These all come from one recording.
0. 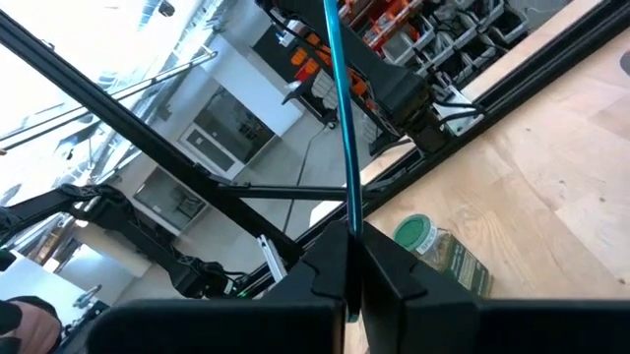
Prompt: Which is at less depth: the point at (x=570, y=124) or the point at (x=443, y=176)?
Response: point at (x=570, y=124)

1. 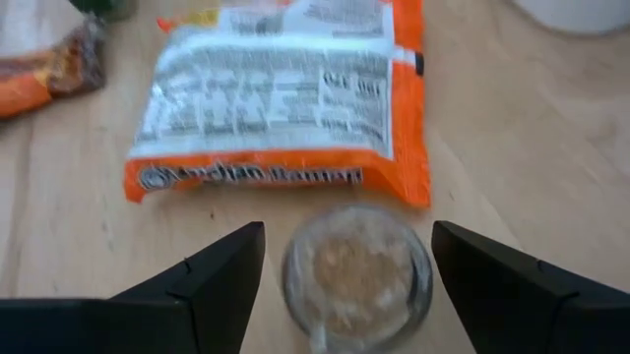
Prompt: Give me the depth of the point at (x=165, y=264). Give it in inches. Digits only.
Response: 6.0

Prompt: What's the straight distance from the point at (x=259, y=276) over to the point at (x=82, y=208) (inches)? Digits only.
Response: 5.7

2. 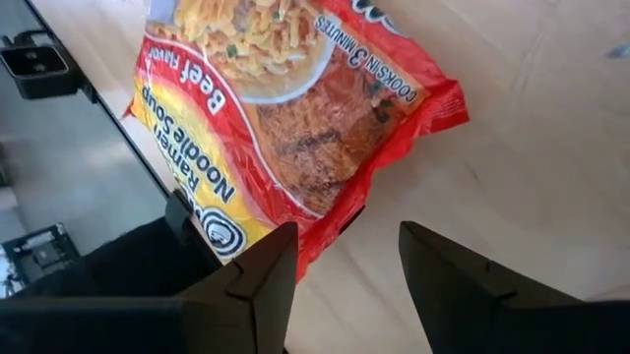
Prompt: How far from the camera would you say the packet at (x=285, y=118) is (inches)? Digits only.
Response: 4.8

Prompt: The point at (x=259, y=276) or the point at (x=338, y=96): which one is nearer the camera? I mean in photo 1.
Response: point at (x=259, y=276)

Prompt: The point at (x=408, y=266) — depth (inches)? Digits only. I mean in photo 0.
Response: 2.8

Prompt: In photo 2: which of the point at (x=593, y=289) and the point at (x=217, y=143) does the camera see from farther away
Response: point at (x=217, y=143)

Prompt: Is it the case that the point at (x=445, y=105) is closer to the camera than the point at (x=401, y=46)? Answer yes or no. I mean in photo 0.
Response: Yes.

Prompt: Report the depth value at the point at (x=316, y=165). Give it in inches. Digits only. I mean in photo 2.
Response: 4.7

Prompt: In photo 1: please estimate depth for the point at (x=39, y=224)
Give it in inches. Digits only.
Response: 7.3

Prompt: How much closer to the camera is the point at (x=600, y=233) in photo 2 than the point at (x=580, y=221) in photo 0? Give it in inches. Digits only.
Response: 8.5

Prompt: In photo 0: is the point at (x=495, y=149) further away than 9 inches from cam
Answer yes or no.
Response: Yes.

